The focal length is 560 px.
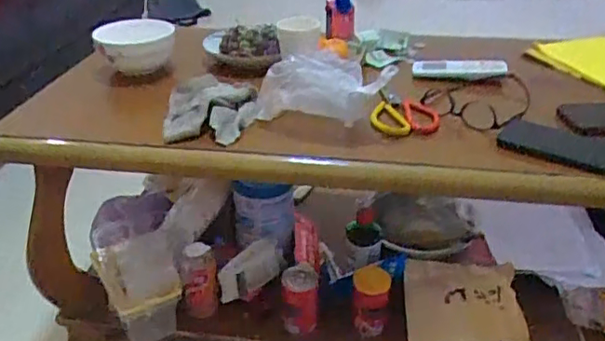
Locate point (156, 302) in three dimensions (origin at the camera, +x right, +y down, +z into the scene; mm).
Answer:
(-243, 220, 933)

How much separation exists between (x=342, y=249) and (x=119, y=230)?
0.438 m

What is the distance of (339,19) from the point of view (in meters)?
1.050

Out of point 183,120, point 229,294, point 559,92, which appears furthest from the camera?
point 229,294

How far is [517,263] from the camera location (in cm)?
108.5

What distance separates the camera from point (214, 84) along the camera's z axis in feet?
2.900

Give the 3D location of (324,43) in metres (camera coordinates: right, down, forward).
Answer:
(0.041, -0.239, 1.055)

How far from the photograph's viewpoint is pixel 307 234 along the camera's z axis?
1202 millimetres

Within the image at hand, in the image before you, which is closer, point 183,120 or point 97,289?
point 183,120

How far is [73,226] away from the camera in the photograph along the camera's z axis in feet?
4.244

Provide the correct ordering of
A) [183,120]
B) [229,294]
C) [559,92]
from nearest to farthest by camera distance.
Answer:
[183,120] < [559,92] < [229,294]

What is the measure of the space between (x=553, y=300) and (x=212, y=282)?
636 millimetres

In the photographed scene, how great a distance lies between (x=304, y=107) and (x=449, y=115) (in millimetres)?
223

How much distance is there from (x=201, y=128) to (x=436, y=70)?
1.487 feet

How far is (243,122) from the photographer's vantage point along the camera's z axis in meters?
0.823

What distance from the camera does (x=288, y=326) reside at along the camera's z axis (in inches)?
38.93

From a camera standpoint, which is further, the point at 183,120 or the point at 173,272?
the point at 173,272

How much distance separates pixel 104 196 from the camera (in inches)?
48.90

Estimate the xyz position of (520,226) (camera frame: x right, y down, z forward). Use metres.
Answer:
(0.435, 0.112, 1.114)

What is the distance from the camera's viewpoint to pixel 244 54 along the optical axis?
0.985 metres

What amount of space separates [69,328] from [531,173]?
2.793 ft

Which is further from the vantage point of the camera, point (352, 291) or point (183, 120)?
point (352, 291)

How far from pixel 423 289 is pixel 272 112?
1.454 feet
